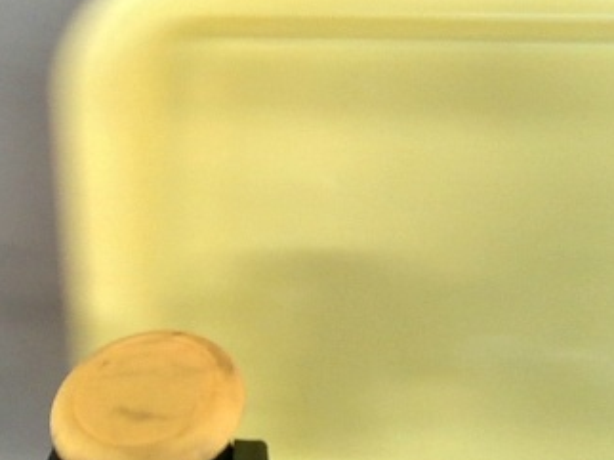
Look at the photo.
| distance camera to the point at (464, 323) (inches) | 10 |
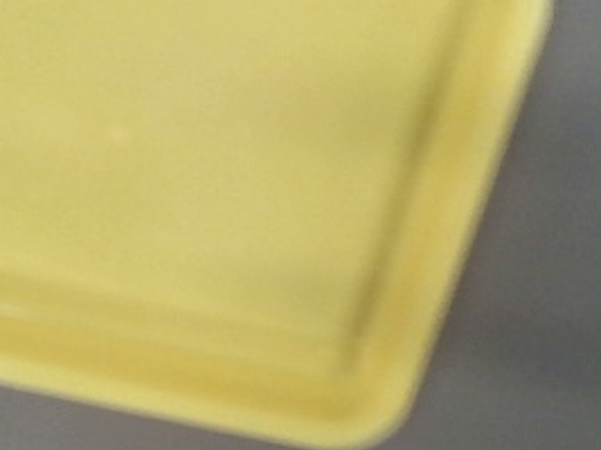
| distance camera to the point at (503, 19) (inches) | 15 |
